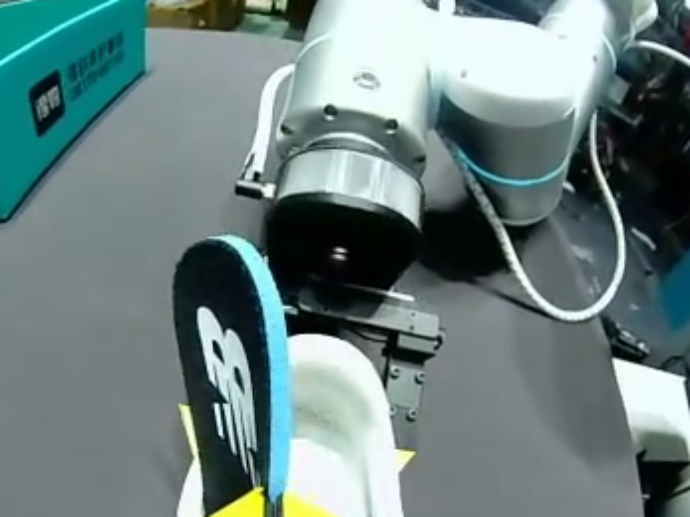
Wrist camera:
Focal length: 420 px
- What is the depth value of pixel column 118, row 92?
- 0.481 m.
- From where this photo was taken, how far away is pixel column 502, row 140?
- 0.279 m.
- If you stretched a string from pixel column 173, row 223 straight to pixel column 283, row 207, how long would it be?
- 0.213 m.
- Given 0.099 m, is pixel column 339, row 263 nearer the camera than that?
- No.
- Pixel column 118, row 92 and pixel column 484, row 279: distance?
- 0.505 m.
